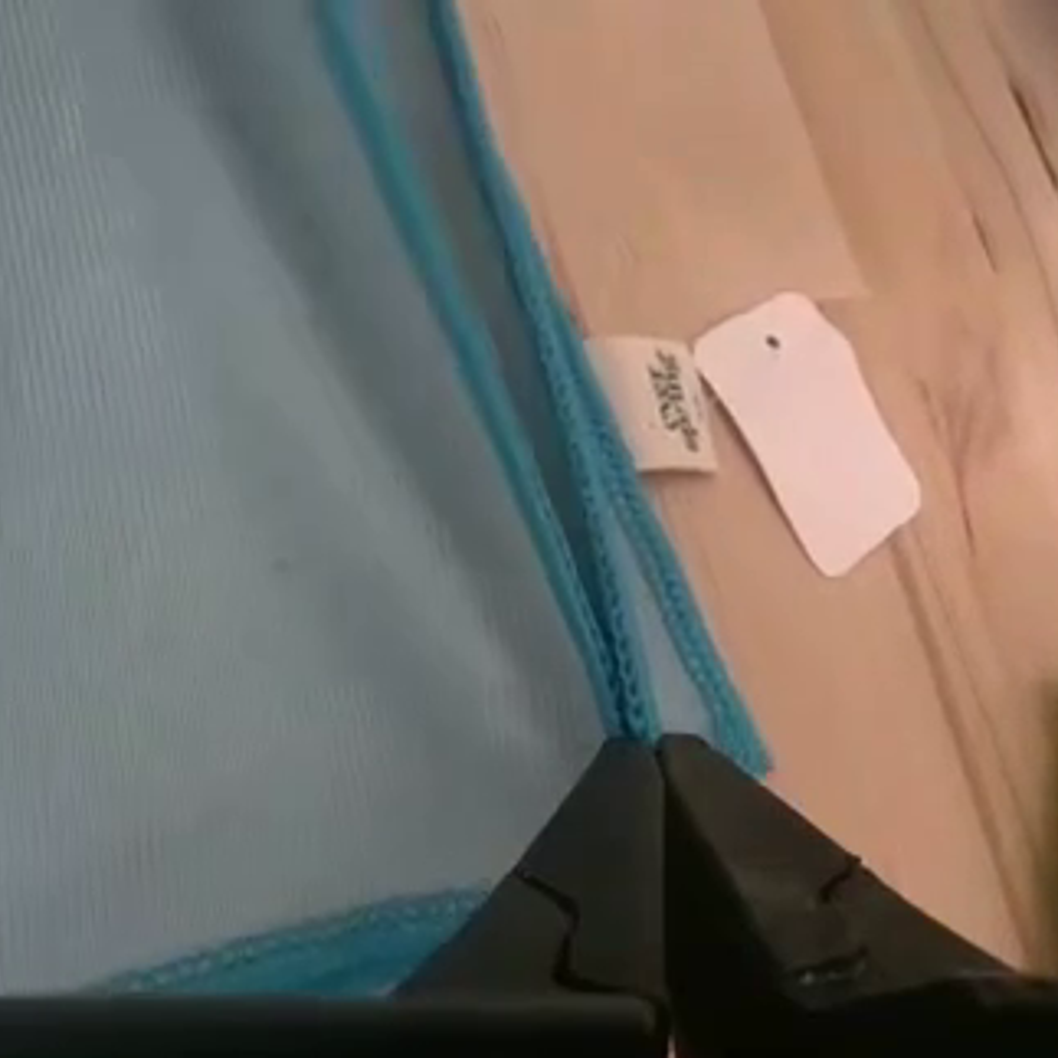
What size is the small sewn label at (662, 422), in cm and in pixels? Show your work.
Real size ≈ 2.4 cm
Endpoints: (634, 338), (678, 468)
Apparent size = √((678 - 634)² + (468 - 338)²) = 137 px
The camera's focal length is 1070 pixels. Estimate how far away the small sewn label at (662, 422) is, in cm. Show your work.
Depth = focal length · real size / apparent size = 1070 · 2.4 / 137 = 18.7 cm
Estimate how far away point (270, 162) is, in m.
0.159
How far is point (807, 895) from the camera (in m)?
0.071
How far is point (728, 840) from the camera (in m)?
0.080
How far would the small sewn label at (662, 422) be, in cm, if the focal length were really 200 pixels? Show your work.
Depth = focal length · real size / apparent size = 200 · 2.4 / 137 = 3.5 cm
